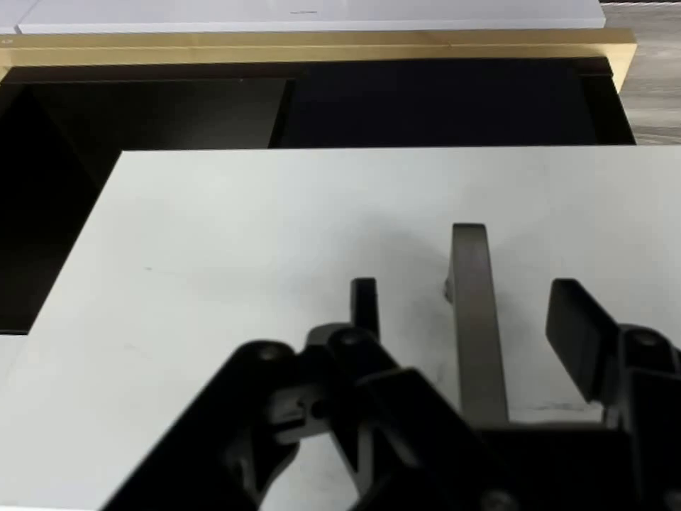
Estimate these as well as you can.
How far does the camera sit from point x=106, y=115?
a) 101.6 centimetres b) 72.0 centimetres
b) 72.0 centimetres
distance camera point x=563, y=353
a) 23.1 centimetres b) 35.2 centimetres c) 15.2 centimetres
c) 15.2 centimetres
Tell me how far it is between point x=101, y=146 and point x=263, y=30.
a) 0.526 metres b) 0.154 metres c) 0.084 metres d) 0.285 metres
d) 0.285 metres
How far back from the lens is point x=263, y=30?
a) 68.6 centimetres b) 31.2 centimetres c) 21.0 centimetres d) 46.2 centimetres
a) 68.6 centimetres
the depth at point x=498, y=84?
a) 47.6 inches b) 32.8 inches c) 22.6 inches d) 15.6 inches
c) 22.6 inches
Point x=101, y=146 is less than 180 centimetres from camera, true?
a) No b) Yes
b) Yes
